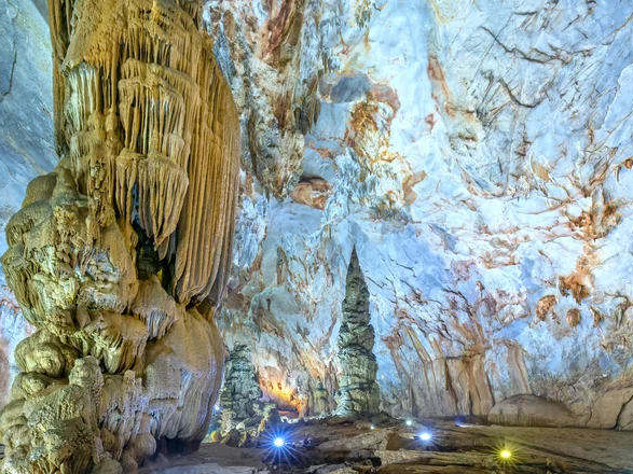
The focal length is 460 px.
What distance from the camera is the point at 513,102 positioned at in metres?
7.32

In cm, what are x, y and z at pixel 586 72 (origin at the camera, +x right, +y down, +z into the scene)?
(385, -235, 656)

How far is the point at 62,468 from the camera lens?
3.55m

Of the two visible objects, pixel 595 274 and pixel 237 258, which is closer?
pixel 595 274

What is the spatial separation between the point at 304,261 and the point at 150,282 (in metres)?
9.29

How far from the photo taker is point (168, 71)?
5248mm

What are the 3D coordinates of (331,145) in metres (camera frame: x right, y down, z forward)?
(0.35, -2.12, 10.66)

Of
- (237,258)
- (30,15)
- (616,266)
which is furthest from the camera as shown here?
(237,258)

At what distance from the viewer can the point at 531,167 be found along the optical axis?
25.4 feet

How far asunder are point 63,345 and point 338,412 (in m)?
7.53

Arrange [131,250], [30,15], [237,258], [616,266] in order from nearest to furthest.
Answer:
[131,250], [30,15], [616,266], [237,258]

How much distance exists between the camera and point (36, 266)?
4411 mm

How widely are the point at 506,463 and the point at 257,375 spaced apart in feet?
47.6

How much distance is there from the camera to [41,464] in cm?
354

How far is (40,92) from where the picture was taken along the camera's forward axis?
24.3 feet

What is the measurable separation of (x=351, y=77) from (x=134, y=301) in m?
5.90

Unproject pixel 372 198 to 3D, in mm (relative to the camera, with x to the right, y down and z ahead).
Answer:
(1316, -900, 10783)

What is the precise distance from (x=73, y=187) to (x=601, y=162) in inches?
289

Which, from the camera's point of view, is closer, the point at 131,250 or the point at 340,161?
the point at 131,250

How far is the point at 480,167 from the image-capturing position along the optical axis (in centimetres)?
816

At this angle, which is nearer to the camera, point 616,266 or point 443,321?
point 616,266

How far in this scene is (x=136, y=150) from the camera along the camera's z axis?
511cm

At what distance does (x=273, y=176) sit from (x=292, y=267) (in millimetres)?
4557
